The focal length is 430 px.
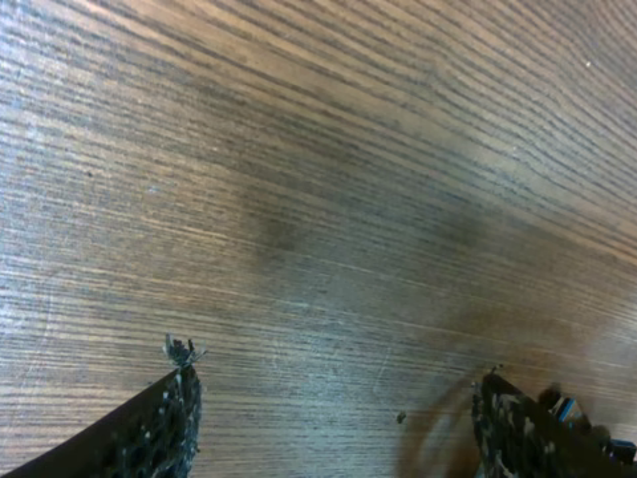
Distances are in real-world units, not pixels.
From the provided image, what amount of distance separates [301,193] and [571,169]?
93mm

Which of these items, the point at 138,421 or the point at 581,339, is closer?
the point at 138,421

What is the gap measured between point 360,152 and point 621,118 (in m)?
0.095

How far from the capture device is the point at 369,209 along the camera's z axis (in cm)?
12.0

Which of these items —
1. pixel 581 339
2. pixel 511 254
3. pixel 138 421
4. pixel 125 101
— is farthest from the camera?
pixel 581 339

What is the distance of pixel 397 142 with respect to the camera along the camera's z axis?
0.115 metres

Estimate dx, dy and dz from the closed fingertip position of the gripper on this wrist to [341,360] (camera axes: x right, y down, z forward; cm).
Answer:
(0.3, 0.5, 4.5)

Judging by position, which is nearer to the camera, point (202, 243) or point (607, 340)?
point (202, 243)

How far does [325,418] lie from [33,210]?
10.7 centimetres

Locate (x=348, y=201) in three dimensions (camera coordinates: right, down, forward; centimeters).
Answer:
(0.8, -1.0, 11.7)

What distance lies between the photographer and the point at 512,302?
155mm

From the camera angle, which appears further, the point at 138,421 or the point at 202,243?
the point at 202,243

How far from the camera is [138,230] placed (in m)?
0.103

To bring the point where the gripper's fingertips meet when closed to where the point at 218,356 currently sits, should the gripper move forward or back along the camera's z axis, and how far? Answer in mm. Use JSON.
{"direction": "forward", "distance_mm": 29}

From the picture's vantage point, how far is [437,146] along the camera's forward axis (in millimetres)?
119

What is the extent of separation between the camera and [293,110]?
0.338 ft

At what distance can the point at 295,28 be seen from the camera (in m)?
0.096

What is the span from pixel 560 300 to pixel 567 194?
0.152ft

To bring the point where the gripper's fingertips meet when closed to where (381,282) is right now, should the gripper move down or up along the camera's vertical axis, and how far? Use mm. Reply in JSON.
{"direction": "up", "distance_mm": 21}

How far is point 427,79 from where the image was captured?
0.110 metres

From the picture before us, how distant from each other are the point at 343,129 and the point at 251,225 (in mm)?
34

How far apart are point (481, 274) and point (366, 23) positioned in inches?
3.47

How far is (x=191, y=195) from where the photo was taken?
10.4 cm

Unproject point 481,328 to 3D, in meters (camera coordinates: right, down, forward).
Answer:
(0.060, 0.033, 0.155)

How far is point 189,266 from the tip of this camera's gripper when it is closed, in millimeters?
49

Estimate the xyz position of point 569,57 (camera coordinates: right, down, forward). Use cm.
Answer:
(7.4, -5.3, 12.1)

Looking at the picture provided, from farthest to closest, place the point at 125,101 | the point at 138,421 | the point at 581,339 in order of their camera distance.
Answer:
the point at 581,339 → the point at 125,101 → the point at 138,421
